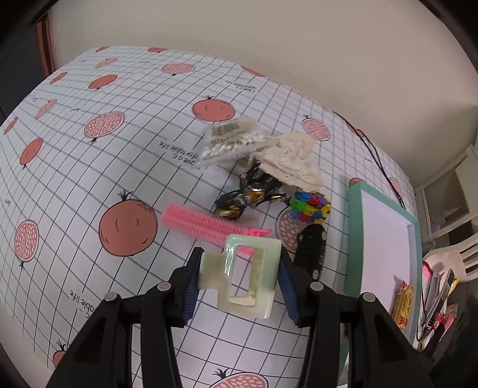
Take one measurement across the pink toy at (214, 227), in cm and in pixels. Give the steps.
True span ≈ 2.5 cm
Endpoints: (211, 243), (217, 218)
Span in the image = √((217 − 211)² + (243 − 218)²) = 26 px
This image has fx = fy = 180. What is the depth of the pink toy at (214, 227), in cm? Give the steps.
Distance = focal length × true span / span in the image = 180 × 2.5 / 26 = 17.3 cm
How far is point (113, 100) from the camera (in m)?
0.240
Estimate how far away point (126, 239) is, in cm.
16.7
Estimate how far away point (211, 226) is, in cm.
17.6
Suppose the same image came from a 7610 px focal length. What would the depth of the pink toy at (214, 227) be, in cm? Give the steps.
Distance = focal length × true span / span in the image = 7610 × 2.5 / 26 = 731.7 cm
